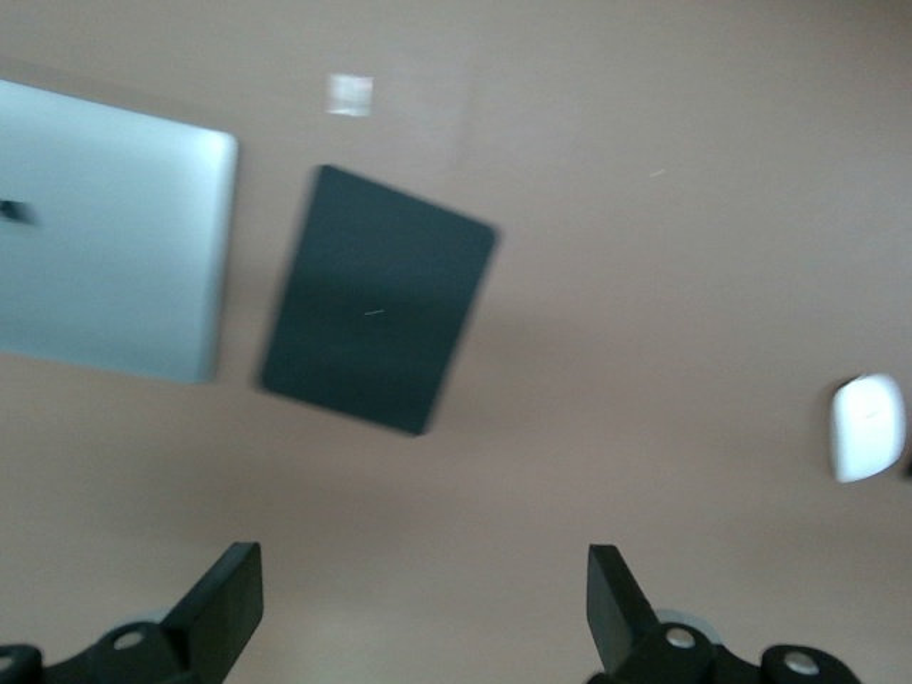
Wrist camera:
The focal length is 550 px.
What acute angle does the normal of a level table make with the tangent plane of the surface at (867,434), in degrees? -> 89
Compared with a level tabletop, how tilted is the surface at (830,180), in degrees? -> 0
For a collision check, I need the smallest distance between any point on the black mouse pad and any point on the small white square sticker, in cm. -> 4.0
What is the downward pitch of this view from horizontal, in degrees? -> 74
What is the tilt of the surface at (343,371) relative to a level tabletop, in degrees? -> 0
